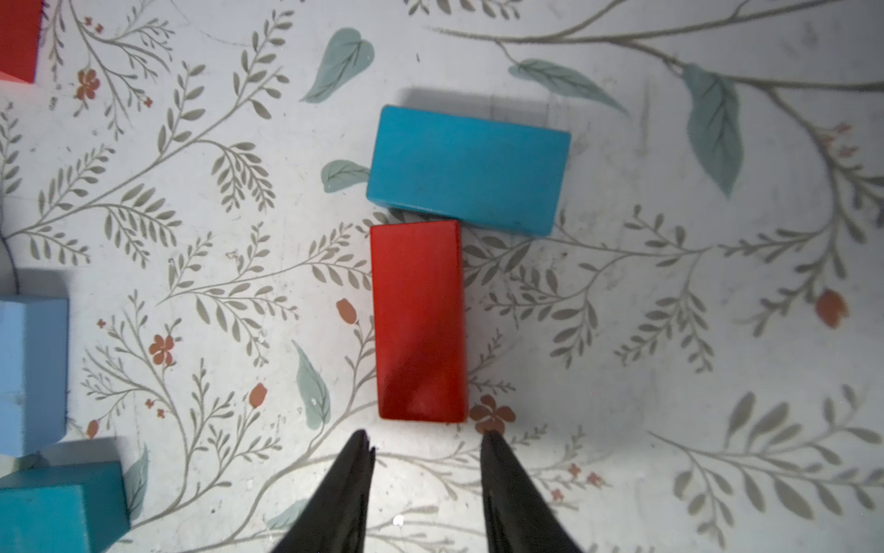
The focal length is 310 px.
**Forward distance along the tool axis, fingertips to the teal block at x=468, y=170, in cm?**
Roughly 3.6 cm.

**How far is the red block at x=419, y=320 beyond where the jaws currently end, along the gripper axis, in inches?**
About 0.7 in, forward only.

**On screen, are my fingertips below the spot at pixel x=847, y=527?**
No.

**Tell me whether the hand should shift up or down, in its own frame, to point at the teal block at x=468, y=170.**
It's up.

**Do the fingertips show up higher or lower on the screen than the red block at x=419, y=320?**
In the 2D image, the fingertips appear lower than the red block at x=419, y=320.

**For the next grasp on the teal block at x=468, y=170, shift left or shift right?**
Looks like right.

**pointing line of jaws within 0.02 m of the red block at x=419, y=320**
No

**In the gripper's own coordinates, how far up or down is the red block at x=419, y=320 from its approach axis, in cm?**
You'd move 3.2 cm up.

